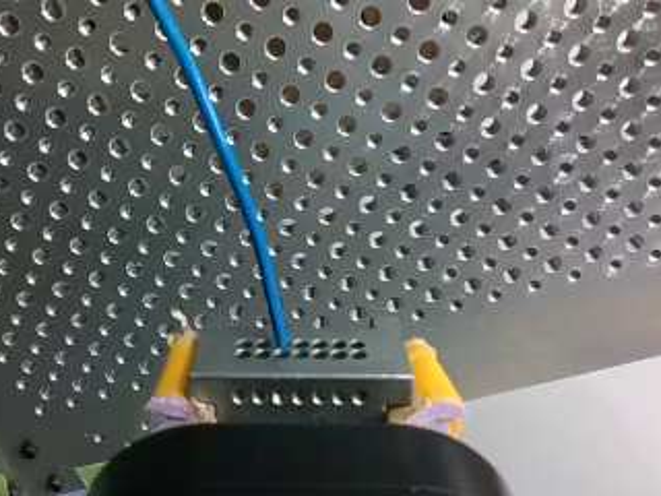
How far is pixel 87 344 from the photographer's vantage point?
32.6 cm

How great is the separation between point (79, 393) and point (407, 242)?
201 mm

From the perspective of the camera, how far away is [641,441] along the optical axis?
1.272 ft

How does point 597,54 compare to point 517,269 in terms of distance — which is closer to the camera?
point 597,54

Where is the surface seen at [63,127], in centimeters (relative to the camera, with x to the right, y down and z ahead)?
(-11.7, -5.3, 26.8)

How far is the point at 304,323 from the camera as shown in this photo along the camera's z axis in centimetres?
32.8

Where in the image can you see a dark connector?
[298, 377]

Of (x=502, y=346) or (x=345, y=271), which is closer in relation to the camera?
(x=345, y=271)

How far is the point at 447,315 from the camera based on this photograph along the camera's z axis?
0.330 meters

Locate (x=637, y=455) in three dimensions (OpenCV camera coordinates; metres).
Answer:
(0.189, 0.128, 0.394)

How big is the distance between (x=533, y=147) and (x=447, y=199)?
4.4 cm

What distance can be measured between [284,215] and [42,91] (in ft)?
0.387

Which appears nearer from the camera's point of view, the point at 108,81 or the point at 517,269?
the point at 108,81

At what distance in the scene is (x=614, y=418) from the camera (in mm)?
377

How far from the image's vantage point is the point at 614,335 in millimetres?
344

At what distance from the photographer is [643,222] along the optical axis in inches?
12.23

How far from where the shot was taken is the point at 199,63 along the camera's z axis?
259 millimetres

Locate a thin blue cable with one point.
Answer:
[240,182]

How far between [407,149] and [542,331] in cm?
13.0
